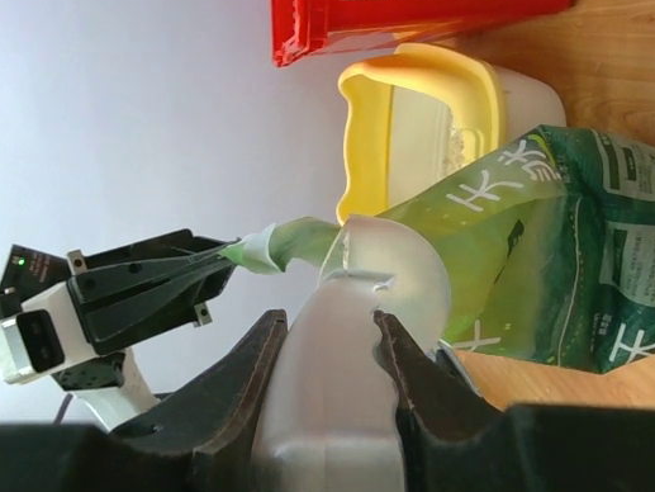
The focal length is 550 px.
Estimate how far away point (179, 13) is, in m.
0.818
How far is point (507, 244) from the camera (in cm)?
26.3
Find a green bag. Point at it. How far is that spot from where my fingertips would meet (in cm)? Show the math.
Where the fingertips would meet: at (325, 316), depth ≈ 14.9 cm
Green bag: at (618, 255), depth ≈ 29.9 cm
Ahead = object depth - fingertip depth = 29.9 - 14.9 = 15.0 cm
Right of the fingertips ≈ 16.1 cm
Down from the fingertips ≈ -1.6 cm
Straight-line distance = sqrt(ahead^2 + right^2 + down^2) = sqrt(15.0^2 + 16.1^2 + (-1.6)^2) = 22.1 cm
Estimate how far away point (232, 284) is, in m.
0.990
